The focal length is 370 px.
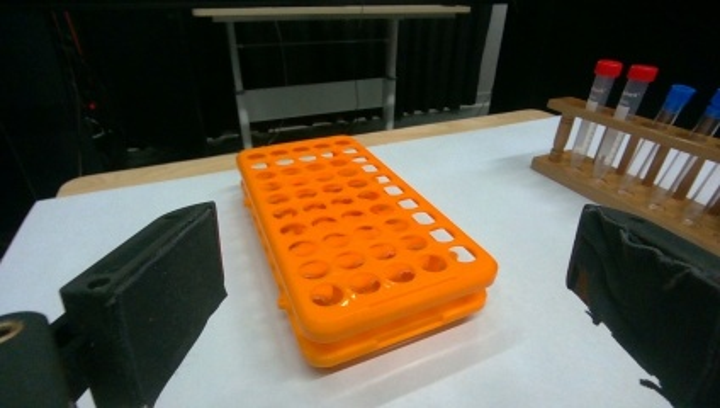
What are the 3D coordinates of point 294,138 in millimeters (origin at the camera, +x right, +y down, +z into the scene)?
(-381, -384, 2148)

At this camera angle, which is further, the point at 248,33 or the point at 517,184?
the point at 248,33

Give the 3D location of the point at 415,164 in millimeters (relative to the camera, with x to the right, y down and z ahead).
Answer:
(68, -51, 460)

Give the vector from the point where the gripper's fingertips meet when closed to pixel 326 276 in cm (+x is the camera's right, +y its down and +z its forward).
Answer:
(-2.9, 3.4, 9.8)

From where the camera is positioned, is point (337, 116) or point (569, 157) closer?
point (569, 157)

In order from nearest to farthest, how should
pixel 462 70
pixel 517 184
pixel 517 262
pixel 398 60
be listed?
pixel 517 262
pixel 517 184
pixel 398 60
pixel 462 70

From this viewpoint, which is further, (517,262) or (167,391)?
(517,262)

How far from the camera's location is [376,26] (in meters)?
2.053

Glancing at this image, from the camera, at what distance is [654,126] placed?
339 mm

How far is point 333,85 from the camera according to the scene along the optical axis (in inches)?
70.94

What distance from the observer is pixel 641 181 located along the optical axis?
0.394 meters

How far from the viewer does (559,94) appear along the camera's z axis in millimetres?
1263

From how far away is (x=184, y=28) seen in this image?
4.516 ft

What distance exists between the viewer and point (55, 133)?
3.758 ft

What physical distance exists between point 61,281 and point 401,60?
229.2 centimetres

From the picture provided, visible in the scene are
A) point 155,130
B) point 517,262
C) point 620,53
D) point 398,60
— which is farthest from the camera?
point 398,60

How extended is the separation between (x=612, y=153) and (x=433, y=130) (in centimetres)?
29.2

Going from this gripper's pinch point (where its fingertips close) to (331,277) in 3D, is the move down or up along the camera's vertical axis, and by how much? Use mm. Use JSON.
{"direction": "down", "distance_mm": 34}

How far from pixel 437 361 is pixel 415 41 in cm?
234.9

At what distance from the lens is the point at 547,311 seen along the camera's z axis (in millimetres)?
255

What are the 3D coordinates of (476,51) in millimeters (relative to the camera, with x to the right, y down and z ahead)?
(795, -1046, 2518)

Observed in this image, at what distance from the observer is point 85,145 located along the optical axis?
1.250 metres

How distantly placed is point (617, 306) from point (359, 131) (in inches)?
87.59

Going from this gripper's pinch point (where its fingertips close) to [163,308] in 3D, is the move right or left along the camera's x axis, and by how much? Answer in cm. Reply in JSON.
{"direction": "left", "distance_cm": 4.6}

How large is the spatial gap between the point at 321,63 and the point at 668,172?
1.835 meters

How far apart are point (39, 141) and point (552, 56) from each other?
5.524ft

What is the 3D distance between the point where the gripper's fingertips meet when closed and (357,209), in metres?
0.162
